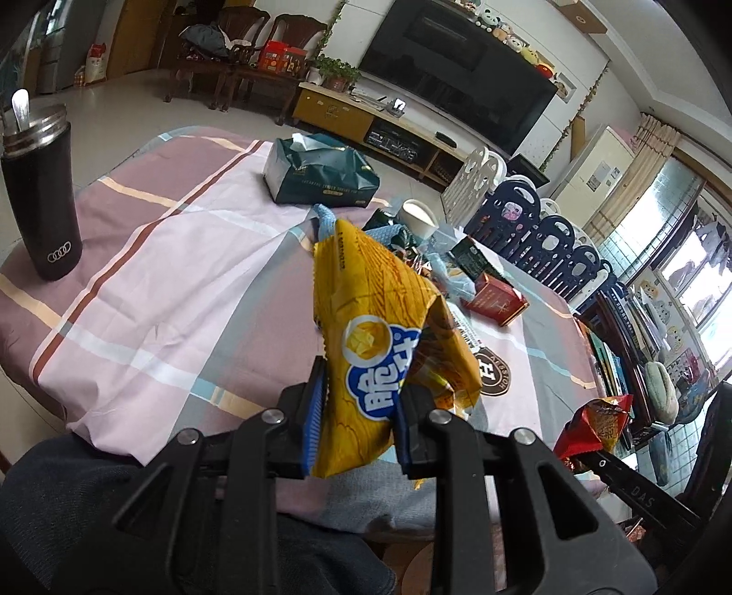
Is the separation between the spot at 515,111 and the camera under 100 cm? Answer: No.
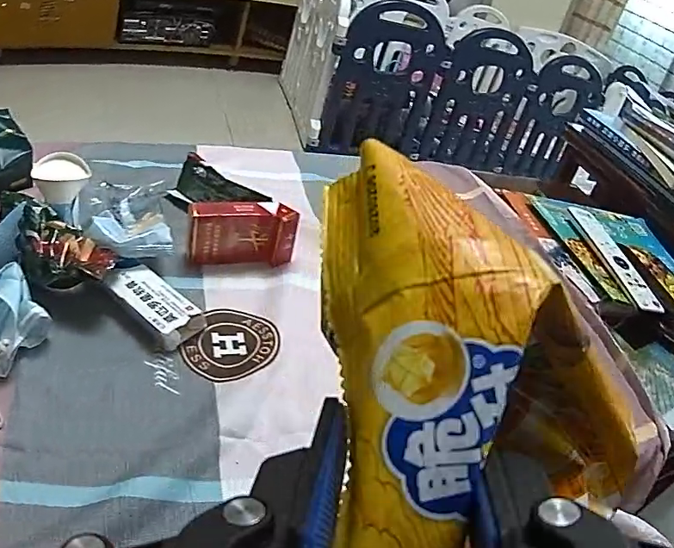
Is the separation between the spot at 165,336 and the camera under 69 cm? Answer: Yes.
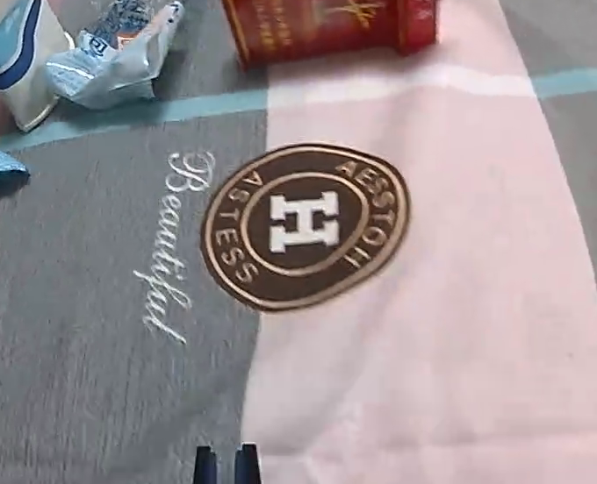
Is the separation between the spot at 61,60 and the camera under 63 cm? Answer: Yes.
